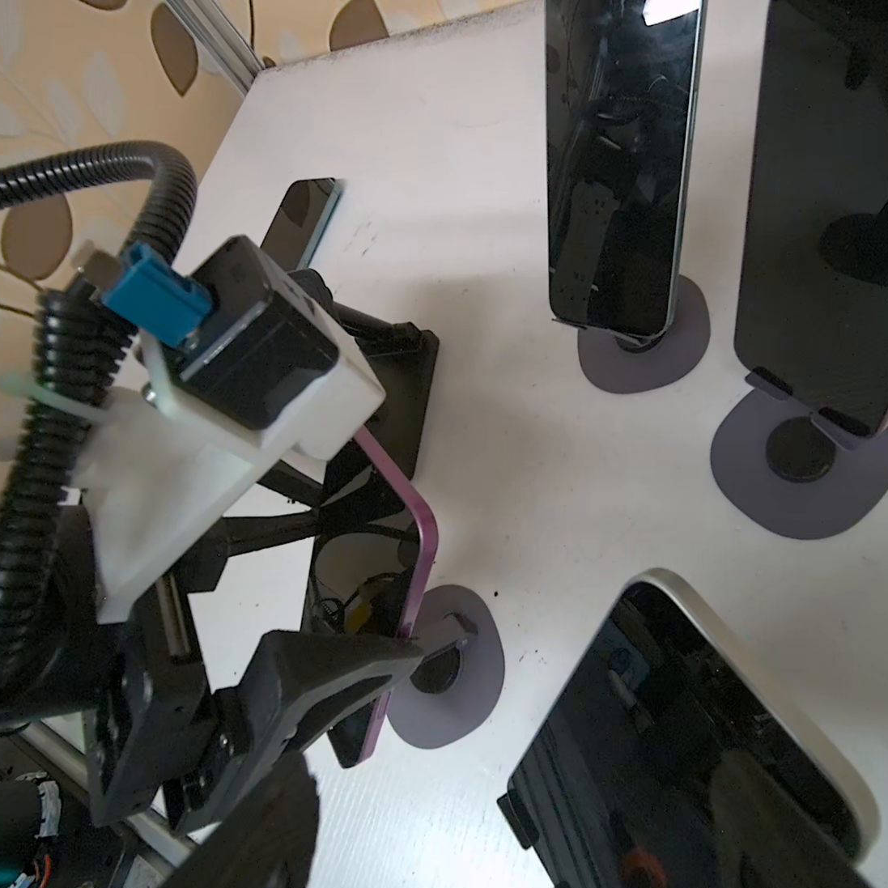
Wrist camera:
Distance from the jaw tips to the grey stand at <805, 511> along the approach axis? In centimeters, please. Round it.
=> 18 cm
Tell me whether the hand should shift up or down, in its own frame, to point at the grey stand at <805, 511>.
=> Down
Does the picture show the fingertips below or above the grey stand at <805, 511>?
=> Below
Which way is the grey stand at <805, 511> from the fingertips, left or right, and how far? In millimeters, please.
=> Right 147 mm
